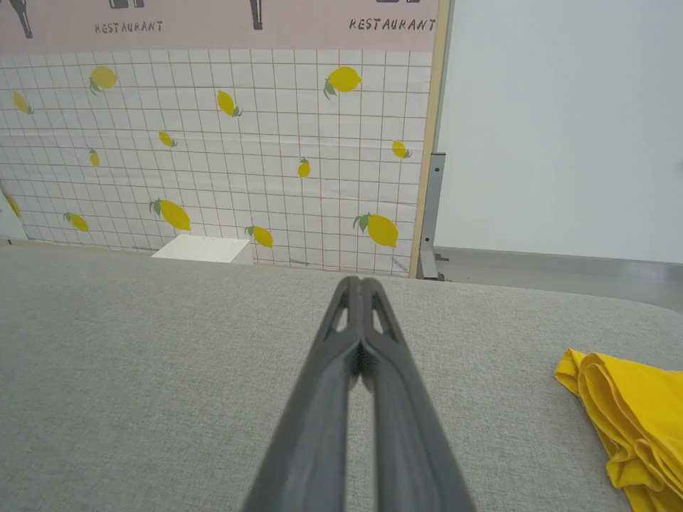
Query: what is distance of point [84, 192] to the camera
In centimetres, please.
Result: about 103.3 centimetres
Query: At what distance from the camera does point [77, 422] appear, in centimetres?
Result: about 24.6 centimetres
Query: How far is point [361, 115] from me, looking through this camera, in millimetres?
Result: about 800 millimetres
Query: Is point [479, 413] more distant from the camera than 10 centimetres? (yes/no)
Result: yes
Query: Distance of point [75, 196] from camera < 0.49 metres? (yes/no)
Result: no
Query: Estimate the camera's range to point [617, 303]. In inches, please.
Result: about 15.9 inches
